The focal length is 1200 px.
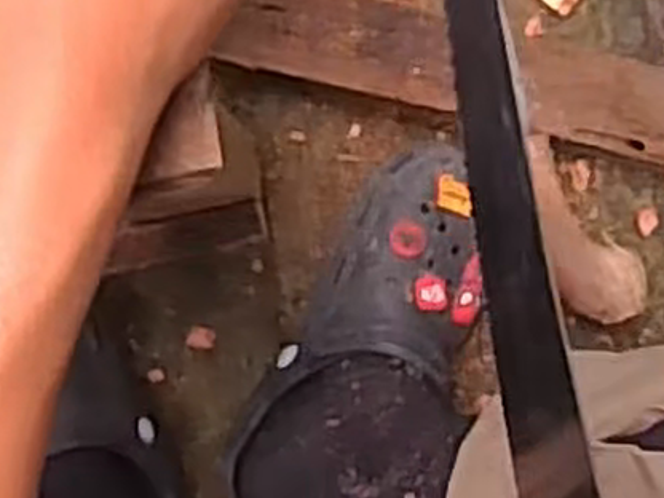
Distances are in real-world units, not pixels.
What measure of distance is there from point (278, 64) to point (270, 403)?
0.679ft

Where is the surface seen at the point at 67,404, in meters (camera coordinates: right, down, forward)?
(-0.137, 0.082, 0.653)

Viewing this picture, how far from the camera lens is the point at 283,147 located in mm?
789

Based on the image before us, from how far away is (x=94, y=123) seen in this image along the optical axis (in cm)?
29.8

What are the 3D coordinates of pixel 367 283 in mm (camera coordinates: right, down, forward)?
(22, 20, 709)

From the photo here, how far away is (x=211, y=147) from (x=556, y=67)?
436 mm

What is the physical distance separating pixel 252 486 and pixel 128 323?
0.15 m

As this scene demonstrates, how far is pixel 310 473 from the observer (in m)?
0.68

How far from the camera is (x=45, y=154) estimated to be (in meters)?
0.30

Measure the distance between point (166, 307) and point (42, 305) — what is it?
0.48 m

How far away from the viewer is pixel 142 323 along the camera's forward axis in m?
0.78

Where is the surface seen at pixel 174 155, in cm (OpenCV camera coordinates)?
(-4.4, -2.6, 34.9)

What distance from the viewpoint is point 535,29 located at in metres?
0.78

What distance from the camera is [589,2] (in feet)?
2.59

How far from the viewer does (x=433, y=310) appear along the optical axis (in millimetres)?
716

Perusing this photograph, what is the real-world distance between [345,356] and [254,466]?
3.25 inches

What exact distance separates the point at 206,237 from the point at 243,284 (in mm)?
76

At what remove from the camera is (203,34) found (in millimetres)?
311
